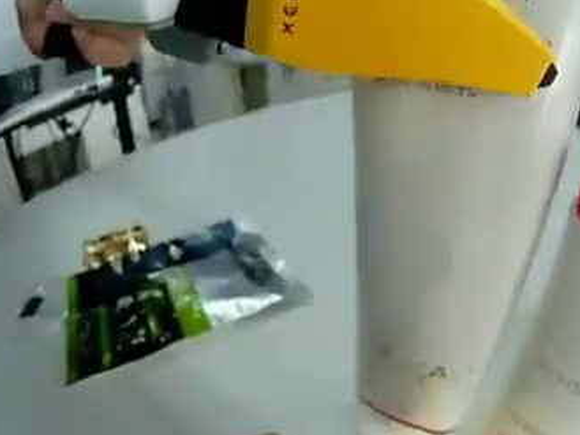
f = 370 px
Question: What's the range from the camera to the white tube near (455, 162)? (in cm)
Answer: Roughly 7.0 centimetres from the viewpoint.

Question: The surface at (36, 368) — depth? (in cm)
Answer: 17.9 centimetres, roughly.

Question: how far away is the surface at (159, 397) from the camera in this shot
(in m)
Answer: Roughly 0.162 metres.

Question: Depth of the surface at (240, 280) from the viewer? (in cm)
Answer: Around 24.1 centimetres.

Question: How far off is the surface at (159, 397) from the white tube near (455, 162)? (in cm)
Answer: roughly 16.7 centimetres

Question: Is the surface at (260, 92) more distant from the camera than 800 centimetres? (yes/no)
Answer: No.

